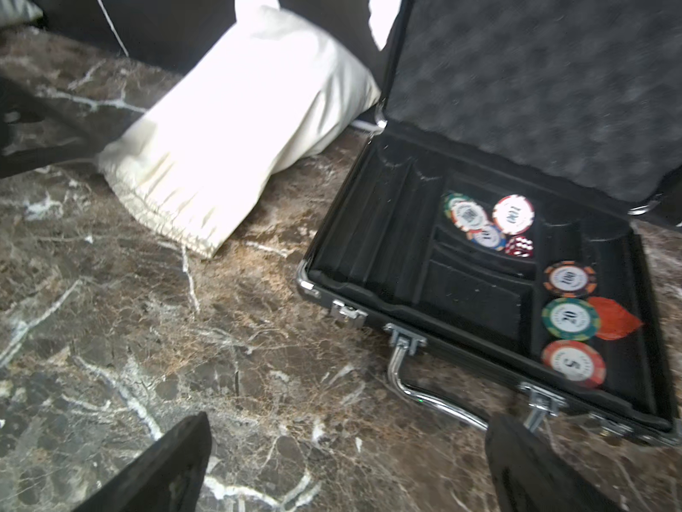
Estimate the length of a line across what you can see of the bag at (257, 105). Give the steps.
Actual span ≈ 26.3 cm
Endpoints: (146, 227), (324, 32)
Apparent span = √((324 - 146)² + (227 - 32)²) = 264 px
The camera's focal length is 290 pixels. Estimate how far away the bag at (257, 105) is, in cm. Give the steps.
Distance from the camera = focal length · actual span / apparent span = 290 · 26.3 / 264 = 28.9 cm
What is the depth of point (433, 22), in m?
0.265
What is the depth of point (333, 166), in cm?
34.5
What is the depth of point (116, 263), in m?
0.256
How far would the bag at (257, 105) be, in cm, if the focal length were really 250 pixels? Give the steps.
Distance from the camera = focal length · actual span / apparent span = 250 · 26.3 / 264 = 24.9 cm
